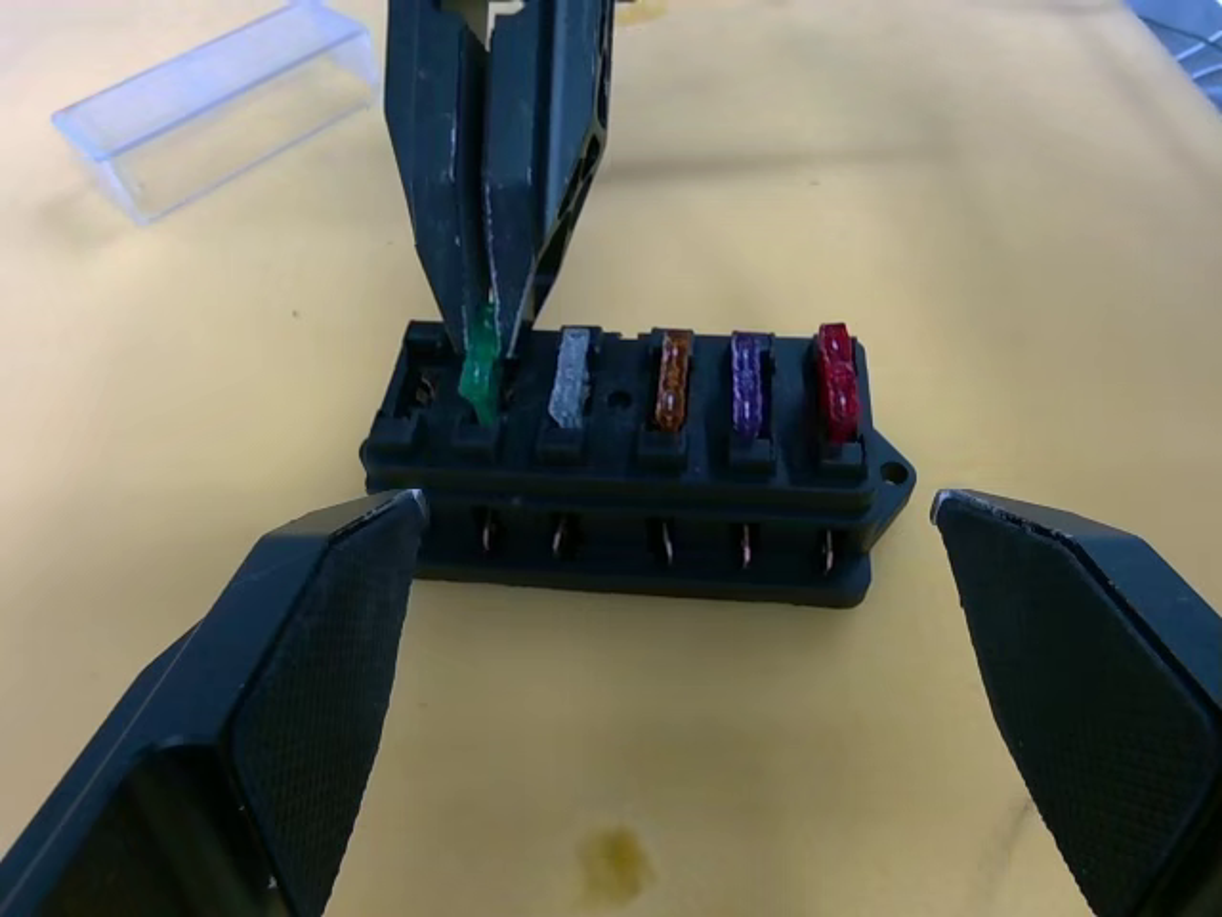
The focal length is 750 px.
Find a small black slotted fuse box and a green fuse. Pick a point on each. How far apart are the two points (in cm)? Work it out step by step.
Small black slotted fuse box: at (663, 463), depth ~ 12.7 cm
Green fuse: at (482, 367), depth ~ 12.8 cm
Difference across the image ~ 3.5 cm
Depth difference = 12.8 - 12.7 = 0.1 cm
Straight-line distance = sqrt(difference across the image**2 + depth difference**2) = sqrt(3.5**2 + 0.1**2) = 3.5 cm
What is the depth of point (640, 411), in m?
0.136
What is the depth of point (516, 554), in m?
0.141
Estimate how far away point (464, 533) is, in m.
0.140
